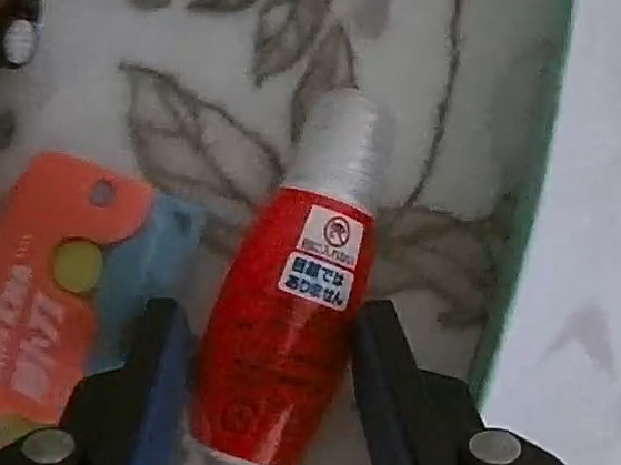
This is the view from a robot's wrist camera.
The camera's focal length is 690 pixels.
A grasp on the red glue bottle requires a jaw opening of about 2.4 centimetres.
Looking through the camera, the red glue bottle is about 11.4 centimetres away.
